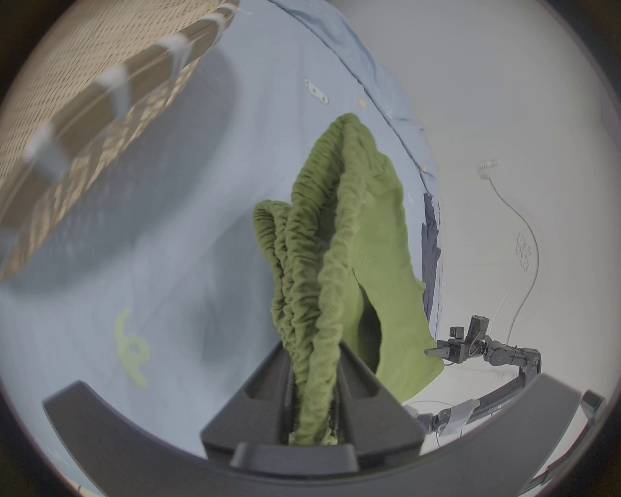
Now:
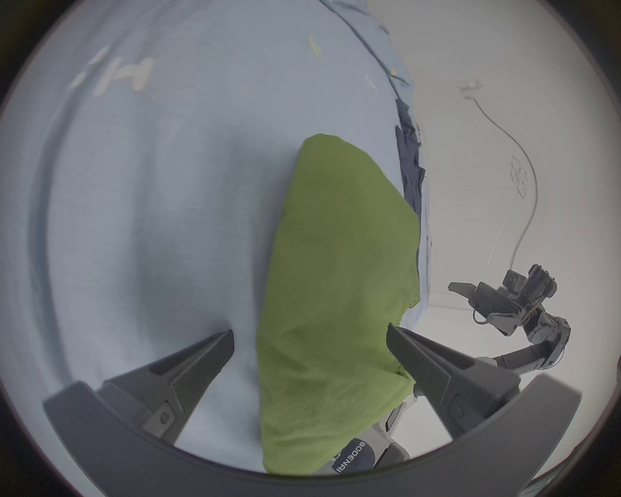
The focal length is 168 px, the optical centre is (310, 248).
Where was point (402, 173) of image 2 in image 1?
[422, 263]
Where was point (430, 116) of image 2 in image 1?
[450, 195]
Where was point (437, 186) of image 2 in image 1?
[451, 259]
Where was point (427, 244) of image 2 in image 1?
[438, 310]
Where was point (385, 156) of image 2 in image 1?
[413, 259]
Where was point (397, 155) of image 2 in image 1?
[421, 249]
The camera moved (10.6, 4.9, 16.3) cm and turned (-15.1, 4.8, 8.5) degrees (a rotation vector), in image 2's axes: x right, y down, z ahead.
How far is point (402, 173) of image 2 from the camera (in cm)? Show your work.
Same point in image 1: (422, 263)
Lens distortion: too large to triangulate
Depth by eye ≈ 37.2 cm
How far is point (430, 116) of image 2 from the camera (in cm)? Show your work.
Same point in image 1: (450, 195)
Lens distortion: too large to triangulate
Depth by eye ≈ 74.5 cm
